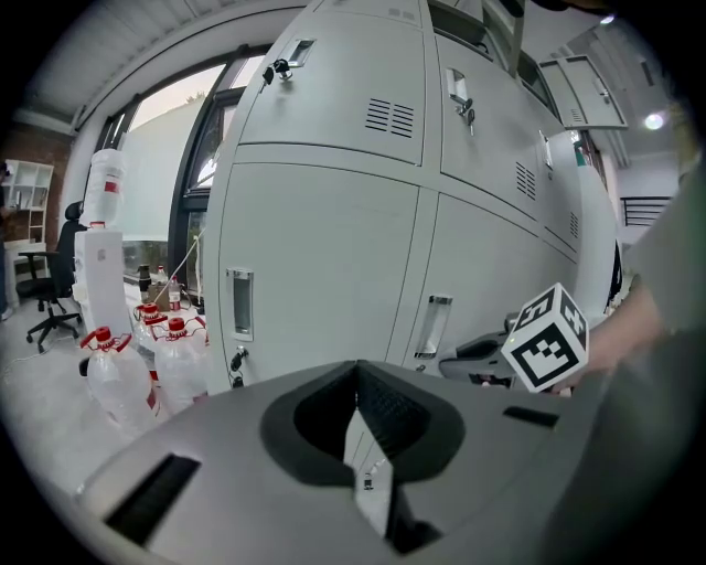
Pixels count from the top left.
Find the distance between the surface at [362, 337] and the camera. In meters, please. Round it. Approximately 0.23 meters
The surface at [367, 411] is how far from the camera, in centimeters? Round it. Approximately 9 centimeters
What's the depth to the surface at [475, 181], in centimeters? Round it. Approximately 20 centimeters
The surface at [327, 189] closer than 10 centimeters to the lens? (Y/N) N
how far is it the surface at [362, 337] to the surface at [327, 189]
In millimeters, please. Approximately 206 millimeters
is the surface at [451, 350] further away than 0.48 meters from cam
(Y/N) N
